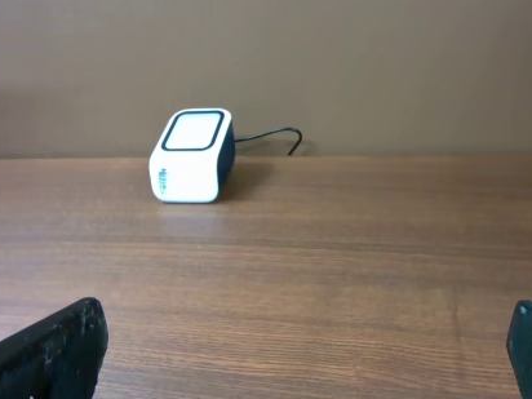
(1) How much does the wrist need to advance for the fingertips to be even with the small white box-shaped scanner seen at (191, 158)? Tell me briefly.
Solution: 39.6 cm.
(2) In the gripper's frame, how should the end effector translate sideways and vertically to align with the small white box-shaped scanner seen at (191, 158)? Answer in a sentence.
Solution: It's 14.4 cm to the left and 13.4 cm down.
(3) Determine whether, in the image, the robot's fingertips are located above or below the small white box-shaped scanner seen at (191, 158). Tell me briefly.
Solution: The robot's fingertips appear below the small white box-shaped scanner seen at (191, 158) in the image.
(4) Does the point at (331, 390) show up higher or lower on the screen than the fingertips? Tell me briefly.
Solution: In the picture, the point at (331, 390) appears lower than the fingertips.
